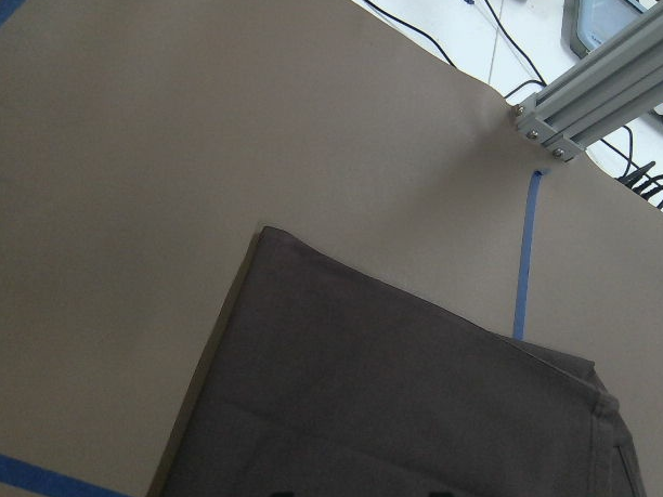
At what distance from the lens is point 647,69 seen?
38.0 cm

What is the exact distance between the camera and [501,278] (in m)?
0.393

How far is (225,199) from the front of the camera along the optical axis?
31.1 cm

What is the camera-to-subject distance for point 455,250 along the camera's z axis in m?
0.381

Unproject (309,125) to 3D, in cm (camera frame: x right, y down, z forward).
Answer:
(-1.6, -8.9, 36.2)

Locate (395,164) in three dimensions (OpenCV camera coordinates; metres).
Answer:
(0.049, -0.065, 0.386)

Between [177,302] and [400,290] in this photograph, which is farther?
[400,290]

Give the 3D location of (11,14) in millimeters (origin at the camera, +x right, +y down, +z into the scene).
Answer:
(-187, -136, 291)

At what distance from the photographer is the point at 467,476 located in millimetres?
318

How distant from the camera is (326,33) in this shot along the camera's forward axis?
40.3 cm

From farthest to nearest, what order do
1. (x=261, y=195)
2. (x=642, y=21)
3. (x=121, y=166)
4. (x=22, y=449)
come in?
1. (x=642, y=21)
2. (x=261, y=195)
3. (x=121, y=166)
4. (x=22, y=449)

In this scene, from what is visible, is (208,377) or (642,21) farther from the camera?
(642,21)

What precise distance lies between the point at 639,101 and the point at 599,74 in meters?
0.042

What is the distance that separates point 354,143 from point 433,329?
14.7cm

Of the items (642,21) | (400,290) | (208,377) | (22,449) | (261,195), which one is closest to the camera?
(22,449)

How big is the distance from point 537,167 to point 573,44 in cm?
44.8

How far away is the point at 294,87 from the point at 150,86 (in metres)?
0.102

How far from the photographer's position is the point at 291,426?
0.916 ft

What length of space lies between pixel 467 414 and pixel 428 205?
0.153 m

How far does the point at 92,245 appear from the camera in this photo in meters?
0.266

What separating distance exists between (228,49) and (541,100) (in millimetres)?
277

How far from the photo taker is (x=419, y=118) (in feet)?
1.365

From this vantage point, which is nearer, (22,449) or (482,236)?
(22,449)
